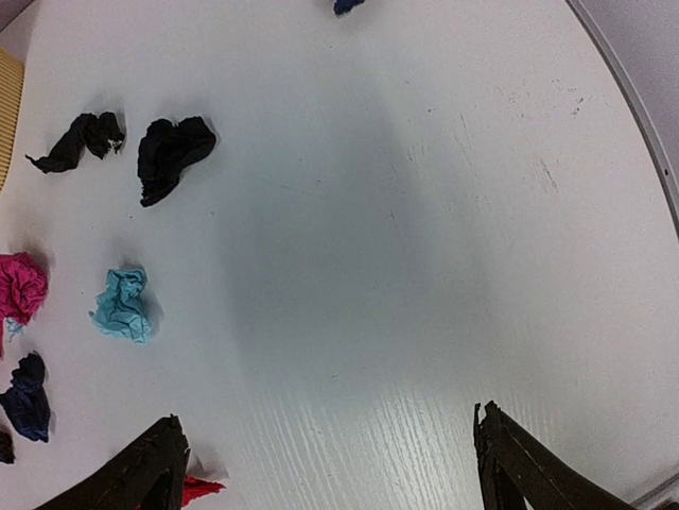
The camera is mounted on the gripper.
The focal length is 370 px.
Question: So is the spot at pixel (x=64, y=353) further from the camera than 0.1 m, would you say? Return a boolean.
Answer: True

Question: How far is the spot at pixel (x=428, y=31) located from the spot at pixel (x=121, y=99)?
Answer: 0.238 m.

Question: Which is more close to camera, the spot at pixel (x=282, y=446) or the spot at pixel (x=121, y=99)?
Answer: The spot at pixel (x=282, y=446).

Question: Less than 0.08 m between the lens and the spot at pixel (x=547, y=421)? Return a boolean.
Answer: False

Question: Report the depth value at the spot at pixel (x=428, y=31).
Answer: 0.209 m.

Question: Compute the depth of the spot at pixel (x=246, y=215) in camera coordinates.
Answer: 0.216 m.

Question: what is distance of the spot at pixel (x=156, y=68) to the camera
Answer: 0.239 m.

